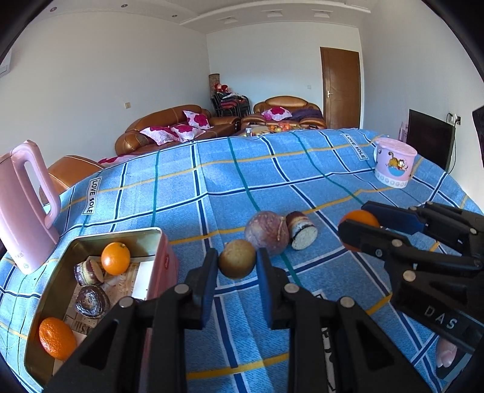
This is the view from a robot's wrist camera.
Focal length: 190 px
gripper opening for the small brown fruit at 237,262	2.2 cm
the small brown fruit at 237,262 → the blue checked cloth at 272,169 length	25.8 cm
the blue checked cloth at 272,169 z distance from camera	33.7 cm
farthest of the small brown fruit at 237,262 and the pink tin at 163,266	The pink tin
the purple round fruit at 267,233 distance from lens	16.6 cm
